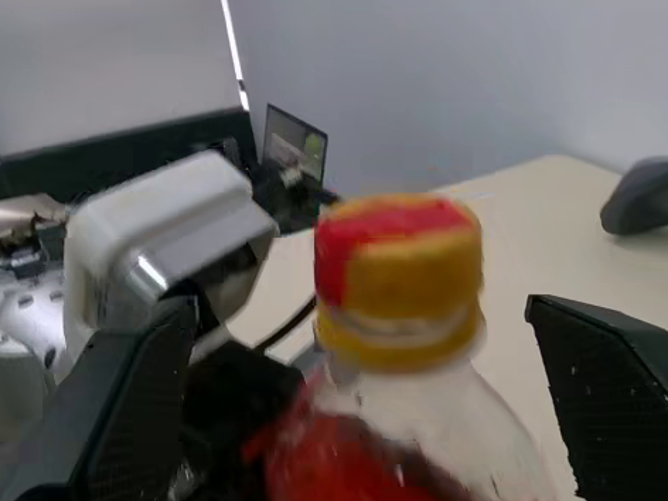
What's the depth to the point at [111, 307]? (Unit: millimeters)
132
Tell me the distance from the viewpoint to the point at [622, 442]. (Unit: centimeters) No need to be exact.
8
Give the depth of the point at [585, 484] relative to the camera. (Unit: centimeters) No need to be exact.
9
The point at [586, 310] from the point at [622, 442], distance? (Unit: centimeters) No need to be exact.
2
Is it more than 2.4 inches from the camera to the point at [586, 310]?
Yes
